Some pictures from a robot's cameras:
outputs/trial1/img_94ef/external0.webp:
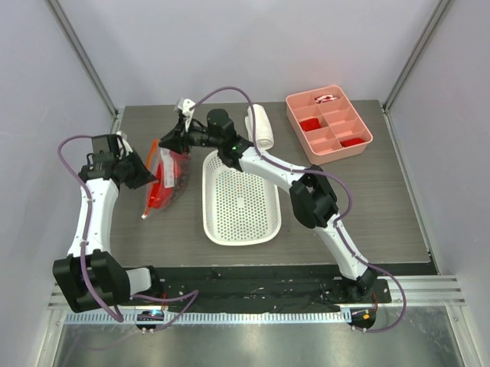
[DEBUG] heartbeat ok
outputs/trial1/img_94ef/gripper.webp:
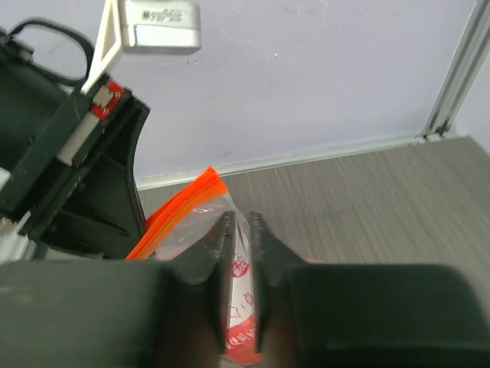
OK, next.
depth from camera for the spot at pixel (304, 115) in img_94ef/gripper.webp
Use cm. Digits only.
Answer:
53
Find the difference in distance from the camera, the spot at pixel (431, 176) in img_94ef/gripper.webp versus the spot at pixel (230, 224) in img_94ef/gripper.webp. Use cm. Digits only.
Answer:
33
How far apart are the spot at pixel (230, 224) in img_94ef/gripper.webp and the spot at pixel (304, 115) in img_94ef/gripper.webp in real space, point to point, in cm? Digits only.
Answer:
44
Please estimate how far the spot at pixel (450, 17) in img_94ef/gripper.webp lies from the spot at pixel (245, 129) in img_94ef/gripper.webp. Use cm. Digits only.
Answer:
35
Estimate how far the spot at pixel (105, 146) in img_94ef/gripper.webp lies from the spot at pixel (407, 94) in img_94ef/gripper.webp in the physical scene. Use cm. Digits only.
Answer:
52
